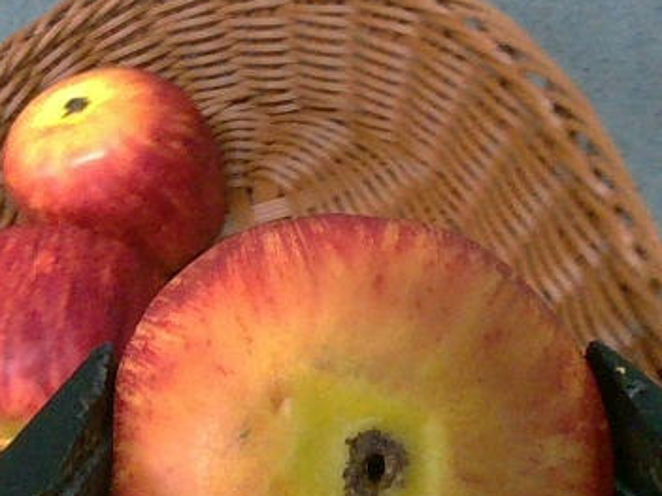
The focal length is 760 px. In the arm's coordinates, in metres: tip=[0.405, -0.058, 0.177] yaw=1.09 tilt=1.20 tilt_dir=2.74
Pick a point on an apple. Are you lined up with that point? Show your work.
Apple: pixel (364, 451)
Where the gripper would land if lowered vertically: (335, 357)
Error right in the picture ≈ 0.004 m
Error up in the picture ≈ -0.018 m
Picture right, in the arm's axes = (cos(yaw), sin(yaw)) = (cos(1.09), sin(1.09)) = (0.462, 0.887)
Picture up, in the arm's axes = (-sin(yaw), cos(yaw)) = (-0.887, 0.462)
Move = error right × picture right + error up × picture up = 0.004 × (0.462, 0.887) + (-0.018) × (-0.887, 0.462) = (0.018, -0.005) m
New position = tip + move = (0.405, -0.058) + (0.018, -0.005) = (0.423, -0.063) m
Length of the move = √(0.018² + (-0.005)²) = 0.019 m
Lined up (within 0.02 m)? 0.019 < 0.02, so yes
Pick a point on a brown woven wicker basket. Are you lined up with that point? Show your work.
Brown woven wicker basket: pixel (359, 85)
Where the gripper would land if lowered vertically: (335, 357)
Error right in the picture ≈ 0.005 m
Error up in the picture ≈ 0.167 m
Picture right, in the arm's axes = (cos(yaw), sin(yaw)) = (cos(1.09), sin(1.09)) = (0.462, 0.887)
Picture up, in the arm's axes = (-sin(yaw), cos(yaw)) = (-0.887, 0.462)
Move = error right × picture right + error up × picture up = 0.005 × (0.462, 0.887) + 0.167 × (-0.887, 0.462) = (-0.146, 0.082) m
New position = tip + move = (0.405, -0.058) + (-0.146, 0.082) = (0.259, 0.024) m
Length of the move = √((-0.146)² + 0.082²) = 0.167 m
Lined up (within 0.02 m)? 0.167 ≥ 0.02, so no
